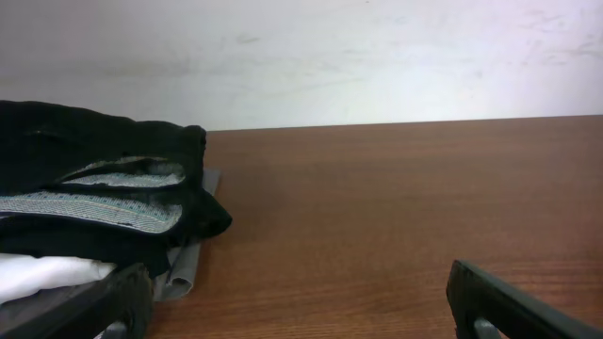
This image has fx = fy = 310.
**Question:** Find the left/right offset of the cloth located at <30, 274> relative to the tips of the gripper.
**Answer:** Left 0.20 metres.

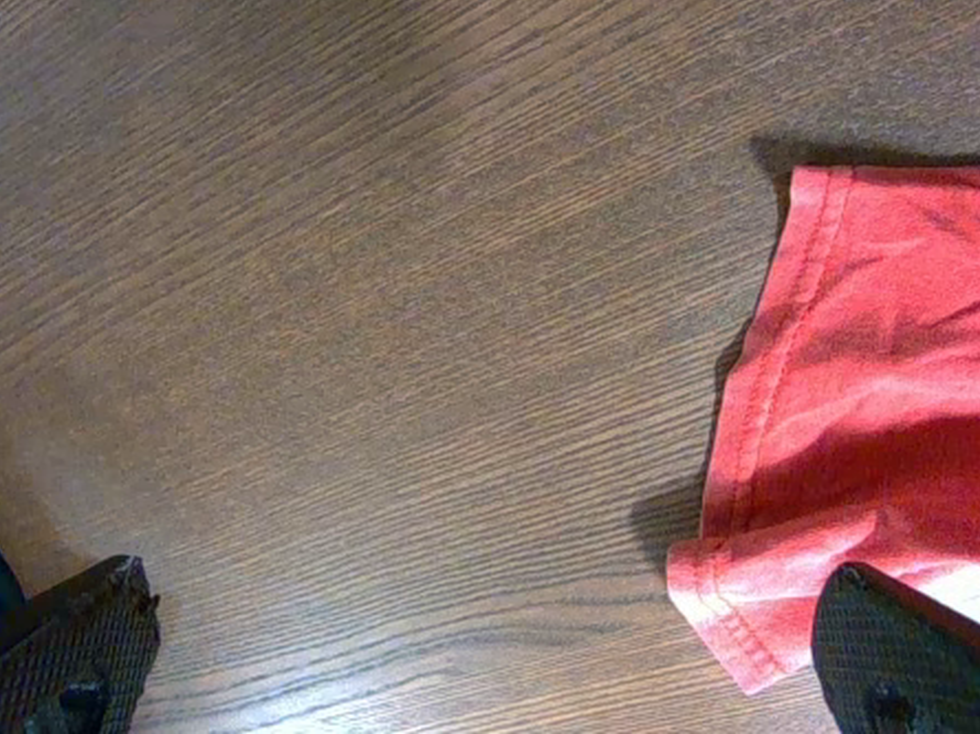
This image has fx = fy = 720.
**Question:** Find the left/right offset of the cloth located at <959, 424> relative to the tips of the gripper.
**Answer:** Right 0.13 metres.

